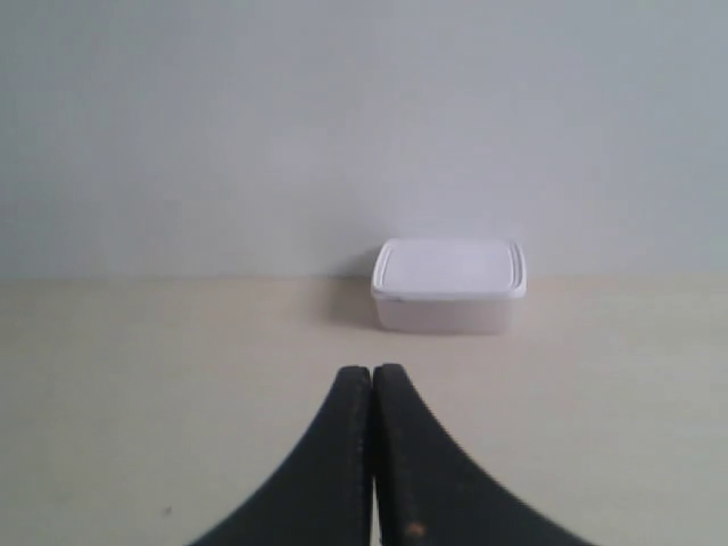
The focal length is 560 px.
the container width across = 19 cm
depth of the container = 68 cm
